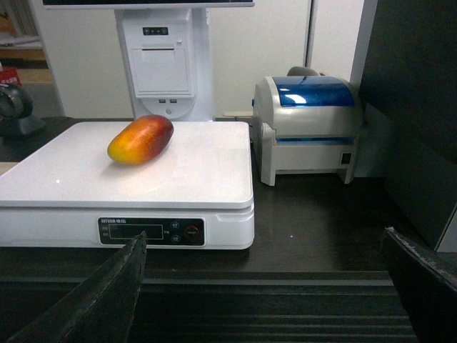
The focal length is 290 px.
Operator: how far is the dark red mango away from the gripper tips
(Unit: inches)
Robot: About 14 inches from the dark red mango.
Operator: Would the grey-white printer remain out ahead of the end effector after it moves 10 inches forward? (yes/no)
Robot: Yes
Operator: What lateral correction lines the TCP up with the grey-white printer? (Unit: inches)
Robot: My estimate is 4 inches to the right.
